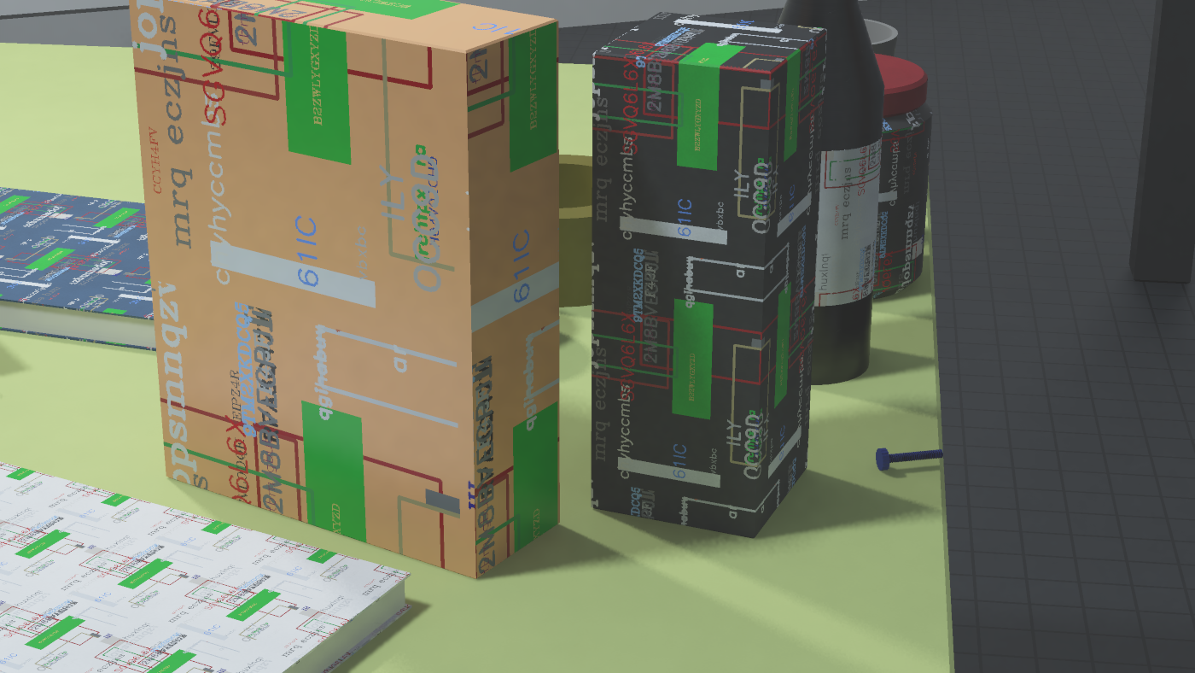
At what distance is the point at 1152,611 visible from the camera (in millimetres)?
2095

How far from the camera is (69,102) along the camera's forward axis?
145.9cm

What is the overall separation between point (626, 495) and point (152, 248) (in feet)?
0.717

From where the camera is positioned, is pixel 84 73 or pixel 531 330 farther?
pixel 84 73

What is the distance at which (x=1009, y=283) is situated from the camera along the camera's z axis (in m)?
2.929

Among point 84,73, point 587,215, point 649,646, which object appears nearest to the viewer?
point 649,646

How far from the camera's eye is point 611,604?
82.4 centimetres

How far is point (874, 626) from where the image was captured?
0.809 m

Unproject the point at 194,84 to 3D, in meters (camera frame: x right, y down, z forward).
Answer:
(-0.157, -0.098, 0.840)

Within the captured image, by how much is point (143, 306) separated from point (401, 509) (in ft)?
0.887

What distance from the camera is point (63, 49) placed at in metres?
1.587

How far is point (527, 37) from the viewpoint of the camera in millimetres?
791

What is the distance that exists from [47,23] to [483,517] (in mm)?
3235

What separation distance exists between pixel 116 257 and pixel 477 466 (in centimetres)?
37.7

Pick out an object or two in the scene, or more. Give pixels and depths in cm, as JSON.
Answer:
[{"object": "box", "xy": [358, 264], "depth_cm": 82.2}]

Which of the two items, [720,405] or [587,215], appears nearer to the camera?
[720,405]

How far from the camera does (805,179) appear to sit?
2.836 ft

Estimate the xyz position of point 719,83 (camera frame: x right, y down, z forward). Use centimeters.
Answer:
(4.6, -9.5, 80.9)
